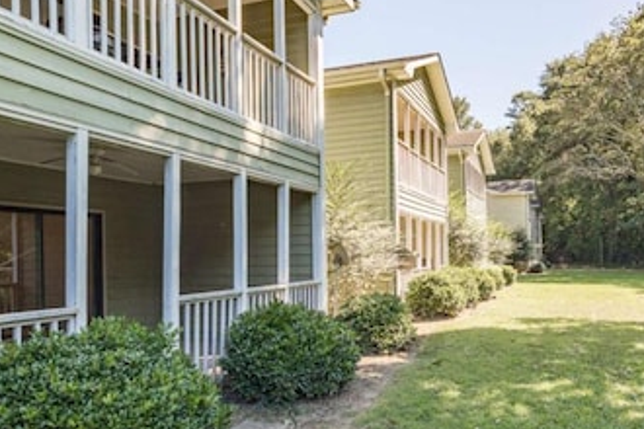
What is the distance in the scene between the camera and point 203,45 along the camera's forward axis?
6700 millimetres

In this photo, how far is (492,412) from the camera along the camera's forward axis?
546cm

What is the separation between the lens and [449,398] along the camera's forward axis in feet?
19.6

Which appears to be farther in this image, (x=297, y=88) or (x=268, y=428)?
(x=297, y=88)

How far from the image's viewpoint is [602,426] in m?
4.91

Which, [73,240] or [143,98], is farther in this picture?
[143,98]

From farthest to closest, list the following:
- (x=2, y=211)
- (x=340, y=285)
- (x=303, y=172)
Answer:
(x=340, y=285) → (x=303, y=172) → (x=2, y=211)

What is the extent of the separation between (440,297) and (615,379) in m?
6.04

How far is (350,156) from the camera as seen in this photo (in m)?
13.9

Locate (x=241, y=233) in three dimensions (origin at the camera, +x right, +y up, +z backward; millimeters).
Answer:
(-941, -240, -6893)

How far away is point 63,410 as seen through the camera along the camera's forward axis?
128 inches

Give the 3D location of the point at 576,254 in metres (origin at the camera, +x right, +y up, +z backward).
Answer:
(16.83, -2.65, -35.07)

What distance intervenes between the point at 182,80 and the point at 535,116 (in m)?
36.3

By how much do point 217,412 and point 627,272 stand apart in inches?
1219

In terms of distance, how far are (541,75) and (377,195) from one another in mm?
35489

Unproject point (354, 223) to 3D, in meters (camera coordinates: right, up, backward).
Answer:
(0.65, -0.19, -10.58)

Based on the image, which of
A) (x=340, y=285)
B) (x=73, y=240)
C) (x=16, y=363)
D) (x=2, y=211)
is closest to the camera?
(x=16, y=363)

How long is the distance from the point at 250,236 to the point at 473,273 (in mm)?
8330

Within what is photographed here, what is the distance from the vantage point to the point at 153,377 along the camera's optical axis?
12.4ft

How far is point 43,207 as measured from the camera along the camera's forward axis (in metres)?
7.41

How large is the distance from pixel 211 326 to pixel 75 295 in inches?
82.8

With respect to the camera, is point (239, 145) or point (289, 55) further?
point (289, 55)

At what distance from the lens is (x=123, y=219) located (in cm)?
865
